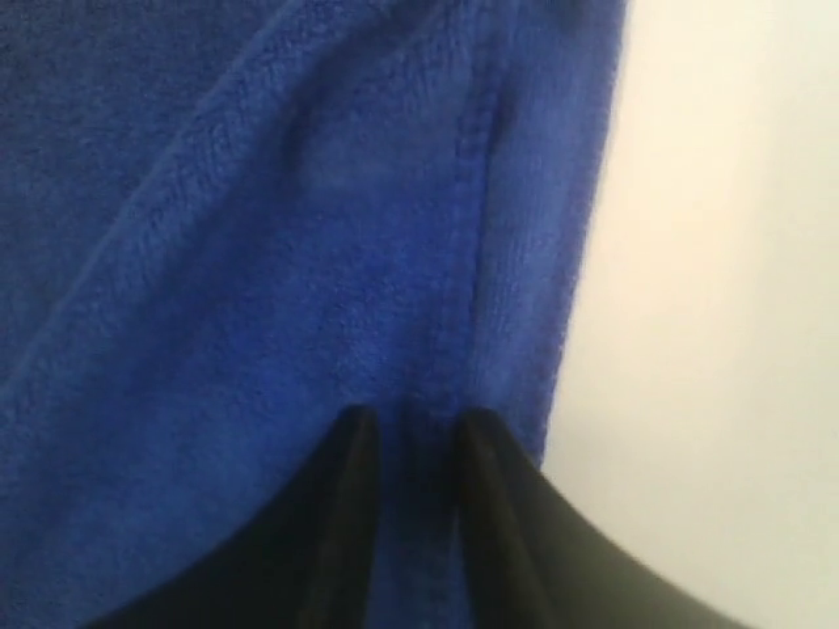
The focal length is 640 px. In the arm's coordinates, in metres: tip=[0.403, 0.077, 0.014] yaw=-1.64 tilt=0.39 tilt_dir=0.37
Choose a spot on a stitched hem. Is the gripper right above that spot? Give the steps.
Stitched hem: pixel (472, 262)
Going straight down, the gripper lands at: (416, 454)
Gap right in the image ≈ 0.009 m
Gap up in the image ≈ 0.037 m
Image right, in the arm's axes = (cos(yaw), sin(yaw)) = (cos(-1.64), sin(-1.64)) = (-0.069, -0.998)
Image up, in the arm's axes = (-sin(yaw), cos(yaw)) = (0.998, -0.069)
Move = gap right × image right + gap up × image up = 0.009 × (-0.069, -0.998) + 0.037 × (0.998, -0.069) = (0.036, -0.012) m
Target = tip + move = (0.403, 0.077) + (0.036, -0.012) = (0.439, 0.065) m
Distance to move = √(0.036² + (-0.012)²) = 0.038 m
Lined up (within 0.02 m)? 0.038 ≥ 0.02, so no
